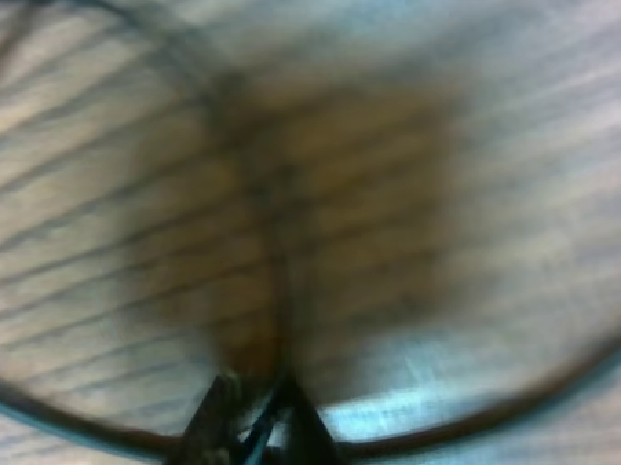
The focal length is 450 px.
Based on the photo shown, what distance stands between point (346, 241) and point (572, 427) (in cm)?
6.2

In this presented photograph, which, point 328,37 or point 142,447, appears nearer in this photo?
point 328,37

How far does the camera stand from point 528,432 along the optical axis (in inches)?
3.84

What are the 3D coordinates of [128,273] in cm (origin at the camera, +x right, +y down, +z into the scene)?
(-3.8, 0.8, 9.0)

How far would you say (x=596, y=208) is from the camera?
0.09 metres

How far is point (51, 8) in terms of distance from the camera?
7.7 centimetres

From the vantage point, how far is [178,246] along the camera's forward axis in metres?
0.09

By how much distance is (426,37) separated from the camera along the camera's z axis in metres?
0.08

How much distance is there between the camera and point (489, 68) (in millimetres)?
79

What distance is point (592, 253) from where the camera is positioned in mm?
87

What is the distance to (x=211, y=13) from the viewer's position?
7.7 cm

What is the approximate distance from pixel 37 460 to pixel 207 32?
0.354 feet

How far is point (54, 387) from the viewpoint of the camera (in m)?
0.10

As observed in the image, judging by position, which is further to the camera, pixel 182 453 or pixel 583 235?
pixel 583 235

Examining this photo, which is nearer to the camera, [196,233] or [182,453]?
[182,453]

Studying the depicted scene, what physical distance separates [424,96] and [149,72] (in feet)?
0.16

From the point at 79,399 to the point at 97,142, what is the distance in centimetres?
6.0

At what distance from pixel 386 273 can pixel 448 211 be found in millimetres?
16

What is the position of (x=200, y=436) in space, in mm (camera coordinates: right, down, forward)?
(-17, 31, 65)

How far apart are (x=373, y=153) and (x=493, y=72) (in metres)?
0.02

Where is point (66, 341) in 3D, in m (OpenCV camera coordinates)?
(-0.055, 0.025, 0.095)
